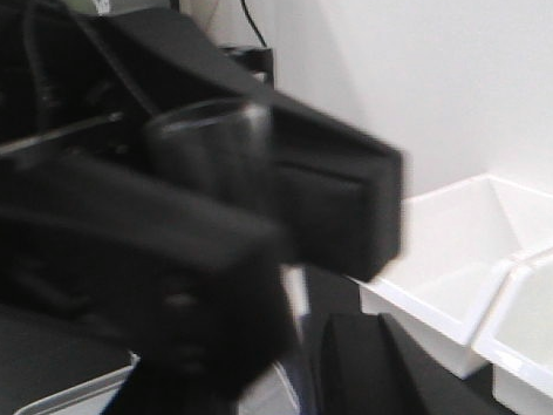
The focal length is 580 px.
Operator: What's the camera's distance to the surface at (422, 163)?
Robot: ~31.1 inches
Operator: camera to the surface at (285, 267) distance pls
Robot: ~3.2 inches
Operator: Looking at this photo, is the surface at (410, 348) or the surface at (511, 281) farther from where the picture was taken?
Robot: the surface at (511, 281)
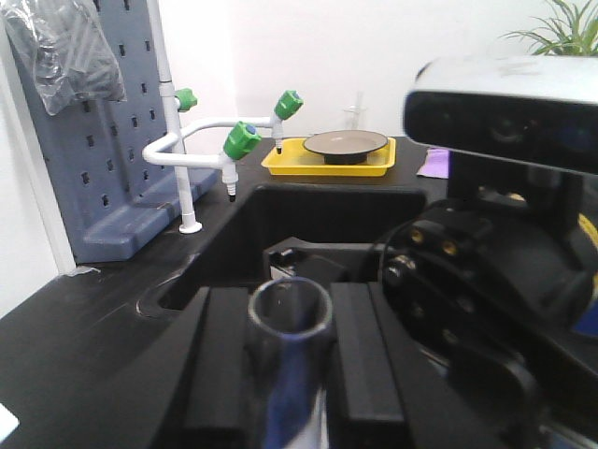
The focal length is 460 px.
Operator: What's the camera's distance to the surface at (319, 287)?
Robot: ~4.4 inches
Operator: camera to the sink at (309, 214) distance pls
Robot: ~43.1 inches
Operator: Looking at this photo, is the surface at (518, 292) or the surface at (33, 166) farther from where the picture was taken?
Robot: the surface at (33, 166)
